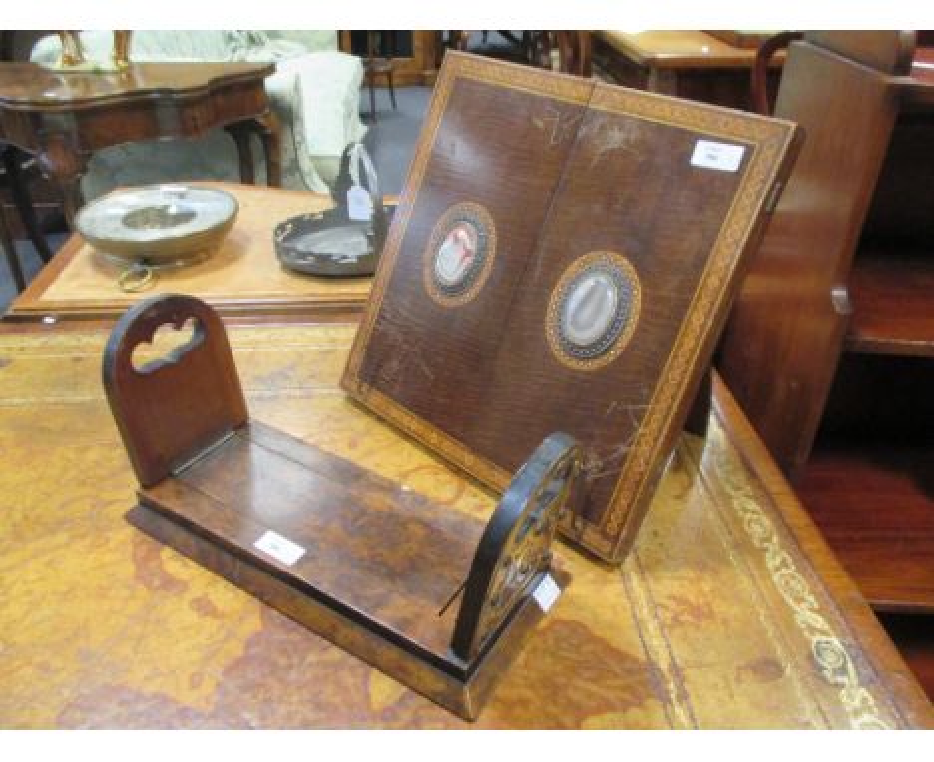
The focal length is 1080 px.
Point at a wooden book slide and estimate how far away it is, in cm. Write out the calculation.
Pixel: (332, 519)
Edges: (104, 383), (523, 635)
Apparent size = √((523 - 104)² + (635 - 383)²) = 489 px
Actual size ≈ 34.4 cm
Depth = focal length · actual size / apparent size = 1080 · 34.4 / 489 = 76.0 cm
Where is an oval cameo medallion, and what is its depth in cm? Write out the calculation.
Pixel: (593, 310)
Edges: (573, 366), (615, 254)
Apparent size = √((615 - 573)² + (366 - 254)²) = 120 px
Actual size ≈ 8.7 cm
Depth = focal length · actual size / apparent size = 1080 · 8.7 / 120 = 78.3 cm
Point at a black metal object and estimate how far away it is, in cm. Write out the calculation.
Pixel: (515, 543)
Edges: (462, 657), (567, 435)
Apparent size = √((567 - 462)² + (657 - 435)²) = 246 px
Actual size ≈ 15.1 cm
Depth = focal length · actual size / apparent size = 1080 · 15.1 / 246 = 66.3 cm
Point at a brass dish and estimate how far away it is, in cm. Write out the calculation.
Pixel: (158, 224)
Edges: (78, 232), (236, 218)
Apparent size = √((236 - 78)² + (232 - 218)²) = 159 px
Actual size ≈ 17.5 cm
Depth = focal length · actual size / apparent size = 1080 · 17.5 / 159 = 118.9 cm
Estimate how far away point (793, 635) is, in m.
0.718
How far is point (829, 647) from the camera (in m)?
0.708
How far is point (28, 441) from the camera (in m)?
0.902
